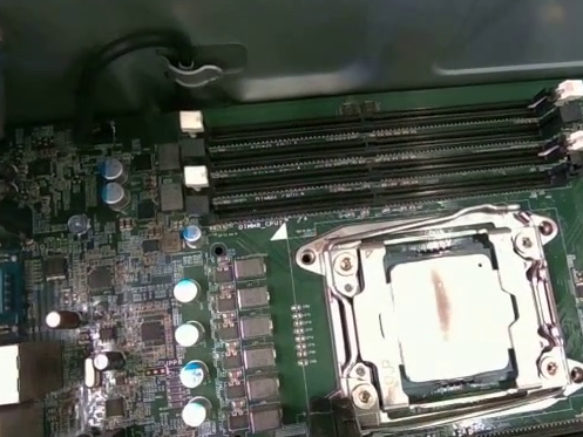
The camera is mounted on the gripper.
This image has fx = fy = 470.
Looking through the camera, the silver cpu cover @ (448,334) is about 0.164 meters away.
For the silver cpu cover @ (448,334), the width is 0.083 meters.
